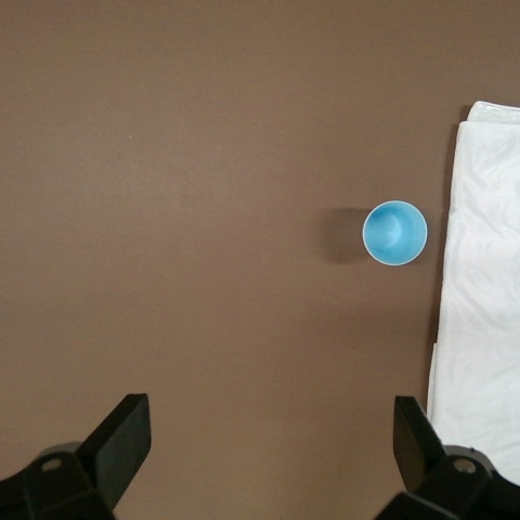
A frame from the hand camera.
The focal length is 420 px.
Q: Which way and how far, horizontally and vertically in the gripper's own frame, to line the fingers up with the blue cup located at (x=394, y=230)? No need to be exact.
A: Right 14 cm, then up 7 cm
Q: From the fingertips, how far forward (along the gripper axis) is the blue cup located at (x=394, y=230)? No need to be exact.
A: 42 cm
